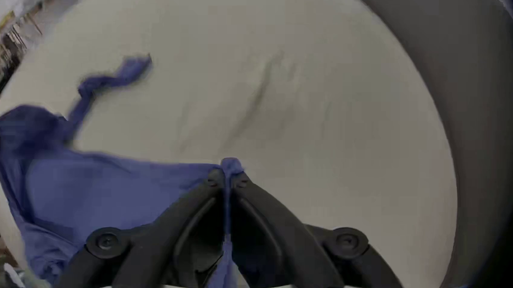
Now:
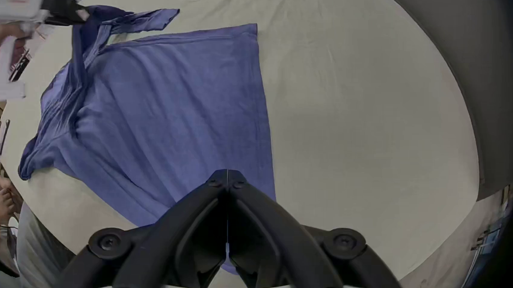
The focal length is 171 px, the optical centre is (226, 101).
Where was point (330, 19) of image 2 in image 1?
[372, 162]
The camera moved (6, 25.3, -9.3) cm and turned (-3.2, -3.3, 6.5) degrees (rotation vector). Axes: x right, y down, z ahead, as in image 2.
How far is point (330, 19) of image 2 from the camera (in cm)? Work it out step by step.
In image 1: (372, 162)
Lens distortion: too large to triangulate
Depth ≈ 31.0 cm
